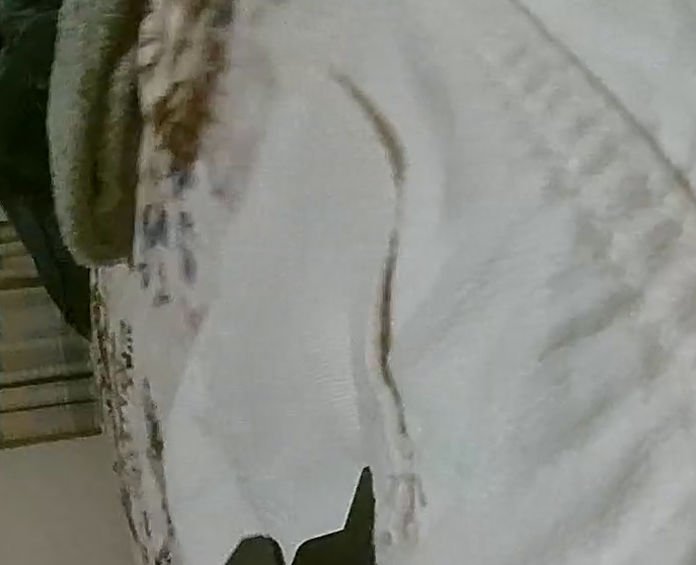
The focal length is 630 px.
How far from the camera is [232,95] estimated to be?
0.965ft

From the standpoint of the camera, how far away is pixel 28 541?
1549 millimetres

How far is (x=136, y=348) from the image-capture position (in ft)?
2.278

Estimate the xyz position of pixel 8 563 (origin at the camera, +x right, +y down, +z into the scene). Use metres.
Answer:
(-1.019, 0.768, 1.478)

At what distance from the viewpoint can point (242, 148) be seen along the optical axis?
0.959ft

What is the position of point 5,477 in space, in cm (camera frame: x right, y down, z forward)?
(-109.3, 56.9, 166.7)

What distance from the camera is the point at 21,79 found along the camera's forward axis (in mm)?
1074

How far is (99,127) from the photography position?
57.8cm

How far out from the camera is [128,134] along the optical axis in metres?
0.585

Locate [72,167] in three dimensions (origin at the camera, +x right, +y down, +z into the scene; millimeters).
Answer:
(-293, -122, 604)

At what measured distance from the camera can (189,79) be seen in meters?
0.365

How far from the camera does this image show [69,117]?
0.579 metres

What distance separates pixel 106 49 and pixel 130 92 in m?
0.050
